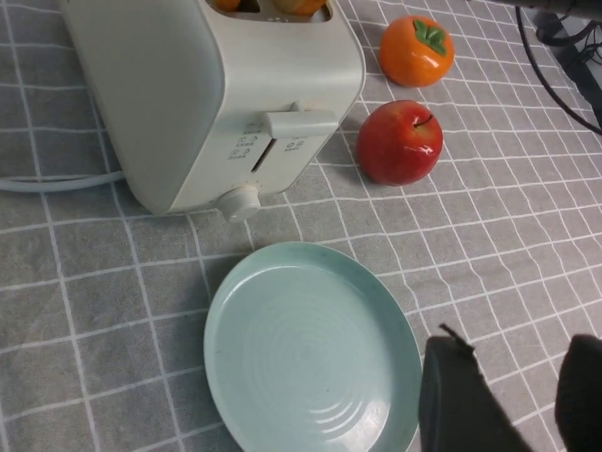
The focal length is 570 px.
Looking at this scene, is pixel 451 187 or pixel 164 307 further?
pixel 451 187

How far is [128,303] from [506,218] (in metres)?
0.443

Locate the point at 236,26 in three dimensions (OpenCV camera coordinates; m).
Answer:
(-0.036, -0.111, 0.316)

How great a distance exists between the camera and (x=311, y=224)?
49.8 centimetres

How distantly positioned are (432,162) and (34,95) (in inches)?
13.51

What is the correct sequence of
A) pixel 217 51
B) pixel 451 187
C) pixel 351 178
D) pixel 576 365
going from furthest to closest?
pixel 451 187
pixel 351 178
pixel 217 51
pixel 576 365

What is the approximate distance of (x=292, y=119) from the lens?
0.330 m

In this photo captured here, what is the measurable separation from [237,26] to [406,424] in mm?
319

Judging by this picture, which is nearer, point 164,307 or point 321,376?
point 164,307

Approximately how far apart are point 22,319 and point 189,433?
0.415 feet

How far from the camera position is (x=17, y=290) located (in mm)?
354

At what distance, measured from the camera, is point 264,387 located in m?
0.400

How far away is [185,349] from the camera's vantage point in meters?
0.387

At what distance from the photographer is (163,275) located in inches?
15.85

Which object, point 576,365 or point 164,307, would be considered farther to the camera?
point 164,307

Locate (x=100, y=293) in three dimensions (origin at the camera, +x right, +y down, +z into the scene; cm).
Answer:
(-13.4, 4.5, 37.7)

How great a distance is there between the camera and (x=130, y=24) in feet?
1.154

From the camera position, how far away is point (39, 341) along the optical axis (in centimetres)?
34.6

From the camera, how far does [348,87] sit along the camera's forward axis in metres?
0.360

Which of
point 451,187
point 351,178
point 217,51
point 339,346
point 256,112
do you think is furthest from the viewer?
point 451,187

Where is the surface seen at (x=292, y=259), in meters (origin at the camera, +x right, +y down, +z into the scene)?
(-0.007, 0.027, 0.460)

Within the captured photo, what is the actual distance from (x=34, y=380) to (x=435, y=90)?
0.549 metres

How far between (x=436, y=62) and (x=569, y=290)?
11.65 inches
